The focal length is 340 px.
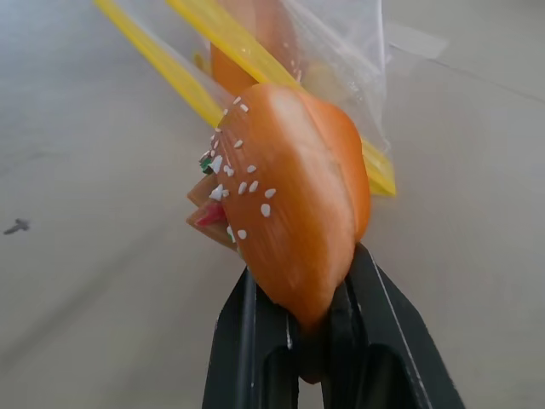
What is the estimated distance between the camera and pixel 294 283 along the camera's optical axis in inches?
2.37

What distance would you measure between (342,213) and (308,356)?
0.03 meters

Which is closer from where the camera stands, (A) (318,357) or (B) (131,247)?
(A) (318,357)

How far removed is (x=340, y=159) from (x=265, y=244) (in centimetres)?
2.5

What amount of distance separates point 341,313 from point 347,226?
0.055ft

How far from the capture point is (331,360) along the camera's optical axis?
0.06 m

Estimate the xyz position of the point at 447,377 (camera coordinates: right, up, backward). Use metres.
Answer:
(0.030, -0.029, -0.055)

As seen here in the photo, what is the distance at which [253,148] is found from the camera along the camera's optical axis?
0.226 ft

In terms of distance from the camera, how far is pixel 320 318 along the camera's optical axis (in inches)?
2.45

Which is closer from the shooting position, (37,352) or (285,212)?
(285,212)

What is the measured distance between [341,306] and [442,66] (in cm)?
19.7

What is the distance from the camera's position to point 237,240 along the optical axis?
0.07 metres

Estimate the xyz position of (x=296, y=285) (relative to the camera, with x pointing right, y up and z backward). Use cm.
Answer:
(0.5, -1.4, -6.0)

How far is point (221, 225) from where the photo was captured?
7.7 cm

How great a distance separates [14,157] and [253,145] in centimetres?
14.0

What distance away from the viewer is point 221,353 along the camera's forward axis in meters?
0.06

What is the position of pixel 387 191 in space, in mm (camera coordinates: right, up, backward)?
(50, 6, -141)

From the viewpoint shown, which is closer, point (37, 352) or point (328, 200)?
point (328, 200)

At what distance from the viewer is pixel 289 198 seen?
0.06 m

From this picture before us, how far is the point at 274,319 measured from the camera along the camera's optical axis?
59 millimetres

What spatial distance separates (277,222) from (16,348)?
10.6 centimetres
